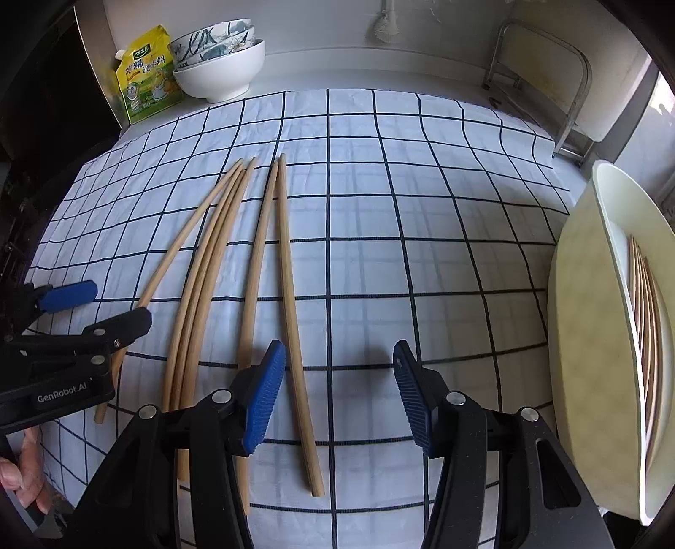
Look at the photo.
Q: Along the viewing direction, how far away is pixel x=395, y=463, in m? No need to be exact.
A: 0.11 metres
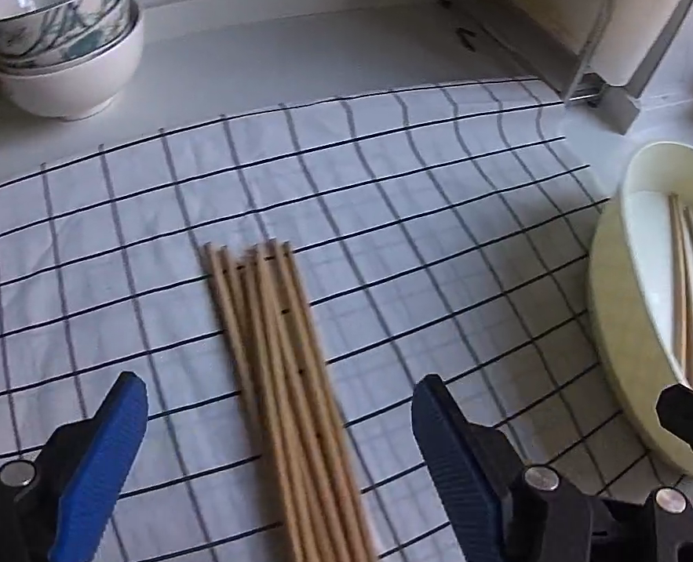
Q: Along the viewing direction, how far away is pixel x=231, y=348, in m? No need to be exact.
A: 0.27 metres
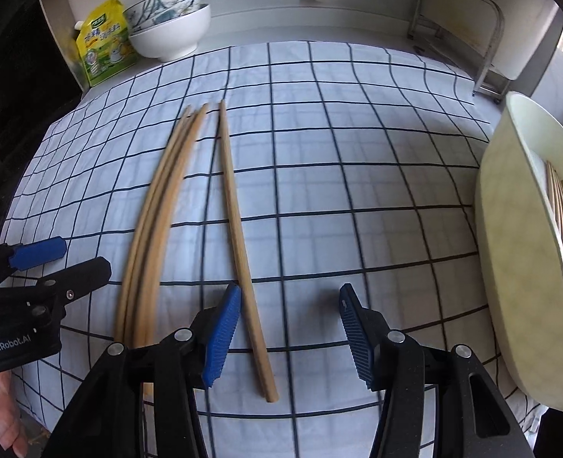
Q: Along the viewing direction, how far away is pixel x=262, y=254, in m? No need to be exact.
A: 0.14 metres
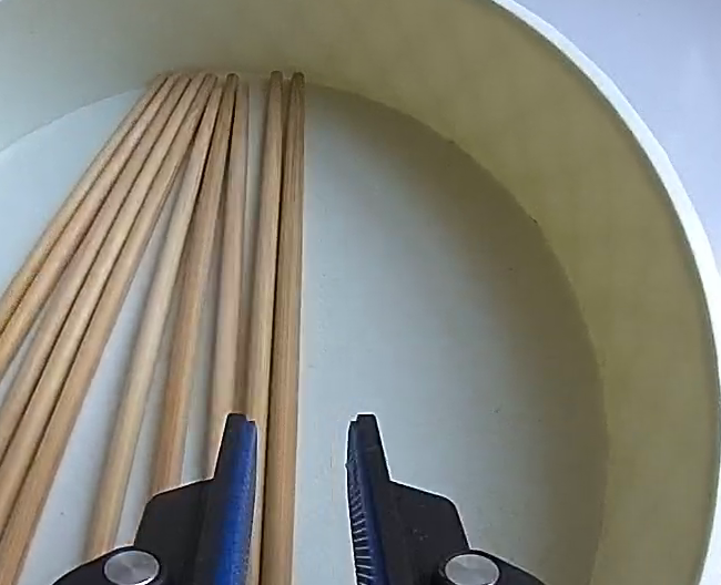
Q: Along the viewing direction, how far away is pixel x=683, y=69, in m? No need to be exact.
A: 0.25 metres
